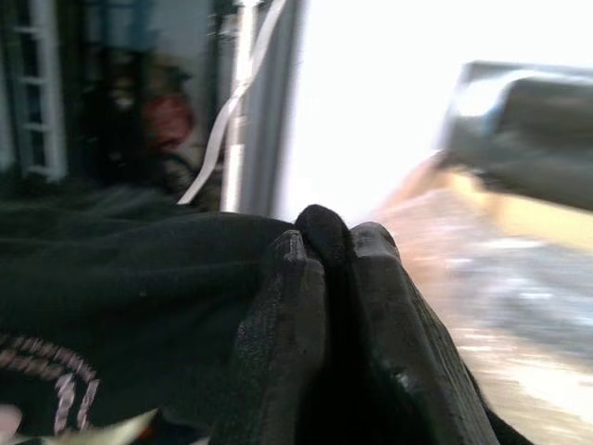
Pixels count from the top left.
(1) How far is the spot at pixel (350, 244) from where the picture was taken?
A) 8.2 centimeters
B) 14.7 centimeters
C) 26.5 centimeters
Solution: A
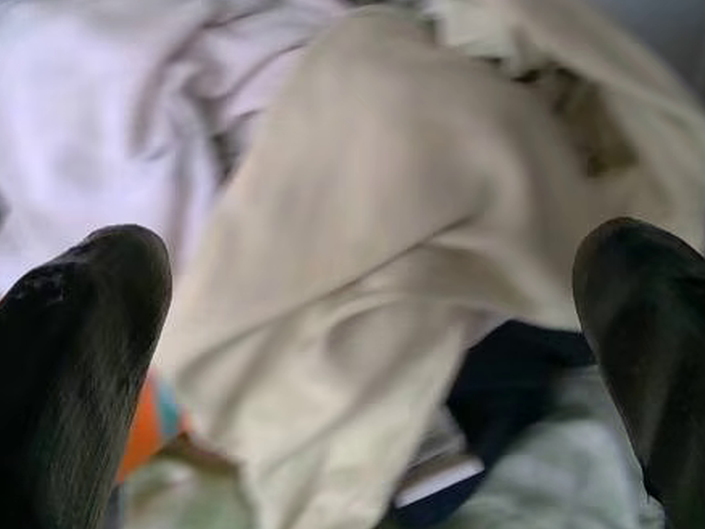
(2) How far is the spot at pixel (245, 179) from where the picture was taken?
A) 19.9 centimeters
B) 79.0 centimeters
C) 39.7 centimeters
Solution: A
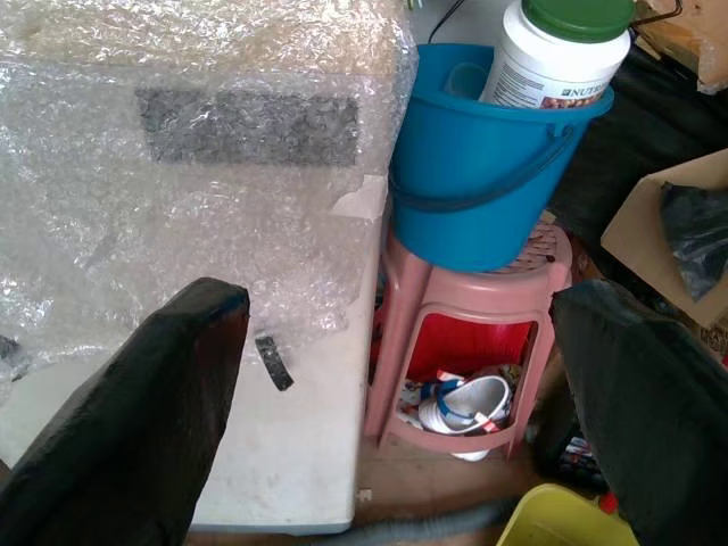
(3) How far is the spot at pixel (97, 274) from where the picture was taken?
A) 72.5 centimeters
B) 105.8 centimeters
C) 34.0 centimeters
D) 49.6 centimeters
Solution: C
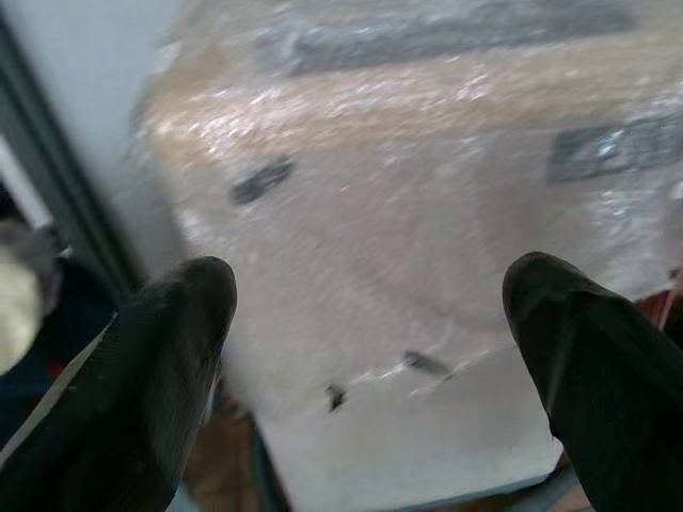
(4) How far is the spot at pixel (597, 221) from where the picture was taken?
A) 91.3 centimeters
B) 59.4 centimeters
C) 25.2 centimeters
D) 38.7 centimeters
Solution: D
